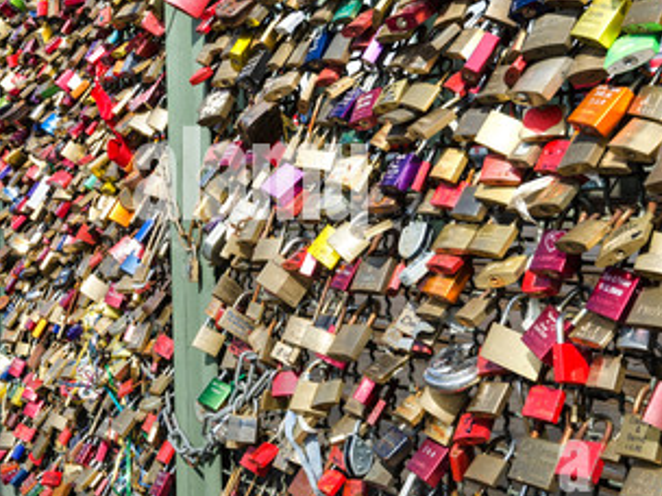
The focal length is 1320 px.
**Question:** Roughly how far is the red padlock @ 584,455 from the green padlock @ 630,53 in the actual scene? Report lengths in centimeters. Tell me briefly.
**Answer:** 26.6 cm or so.

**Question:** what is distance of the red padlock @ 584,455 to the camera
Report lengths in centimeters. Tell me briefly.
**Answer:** The depth is 87.2 cm.

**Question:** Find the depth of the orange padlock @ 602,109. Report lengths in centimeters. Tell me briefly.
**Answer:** Roughly 84.6 cm.

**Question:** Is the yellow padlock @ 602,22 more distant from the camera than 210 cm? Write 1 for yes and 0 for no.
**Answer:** 0

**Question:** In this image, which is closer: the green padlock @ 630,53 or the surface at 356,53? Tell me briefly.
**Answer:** Should be the green padlock @ 630,53.

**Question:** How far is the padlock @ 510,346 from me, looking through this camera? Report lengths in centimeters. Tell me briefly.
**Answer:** The depth is 91.9 cm.

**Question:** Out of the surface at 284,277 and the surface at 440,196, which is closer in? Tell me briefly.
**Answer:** The surface at 440,196, I think.

